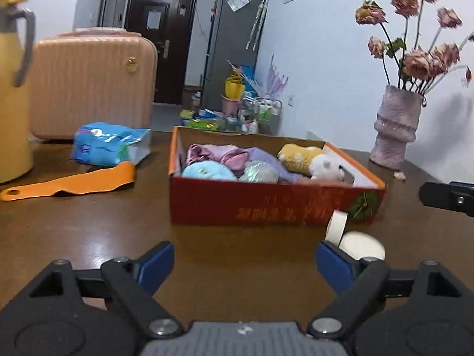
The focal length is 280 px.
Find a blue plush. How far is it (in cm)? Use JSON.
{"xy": [209, 169], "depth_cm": 40.0}
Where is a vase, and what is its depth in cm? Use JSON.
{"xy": [397, 116], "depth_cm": 70.2}
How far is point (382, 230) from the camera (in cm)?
42.5
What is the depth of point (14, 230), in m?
0.261
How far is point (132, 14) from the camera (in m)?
3.878
